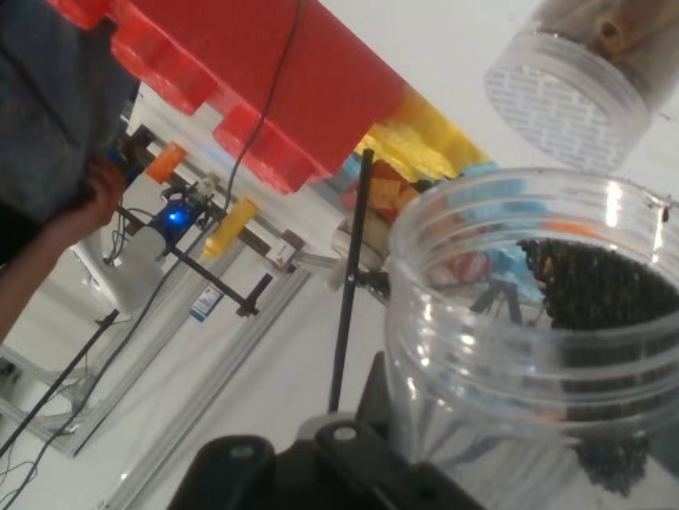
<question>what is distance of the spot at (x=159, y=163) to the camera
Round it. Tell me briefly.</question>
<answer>Measured from the camera, the spot at (x=159, y=163) is 205 centimeters away.</answer>
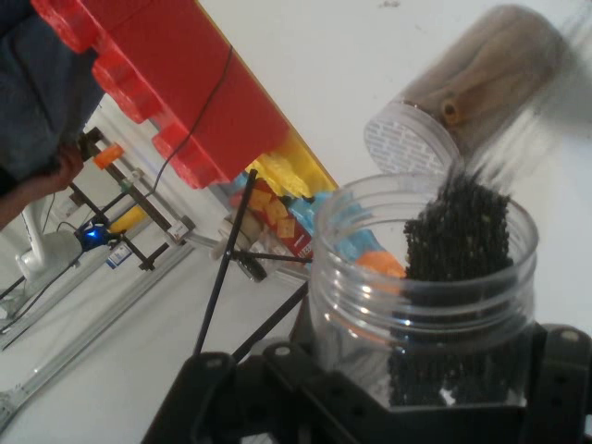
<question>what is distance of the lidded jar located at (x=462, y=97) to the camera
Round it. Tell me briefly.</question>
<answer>Measured from the camera, the lidded jar located at (x=462, y=97) is 32 centimeters away.</answer>
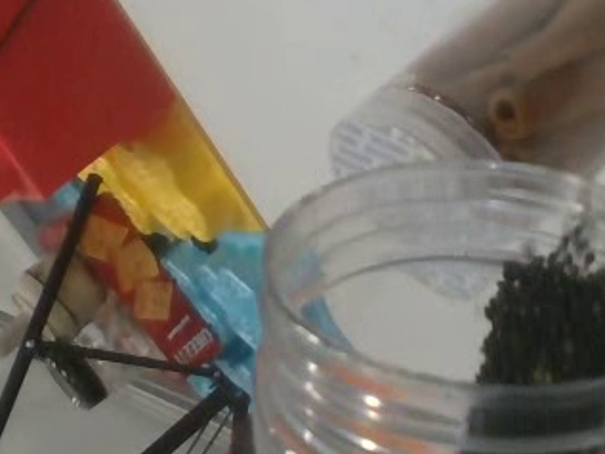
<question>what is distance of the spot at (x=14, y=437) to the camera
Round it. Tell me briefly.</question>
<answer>Measured from the camera, the spot at (x=14, y=437) is 188 centimeters away.</answer>
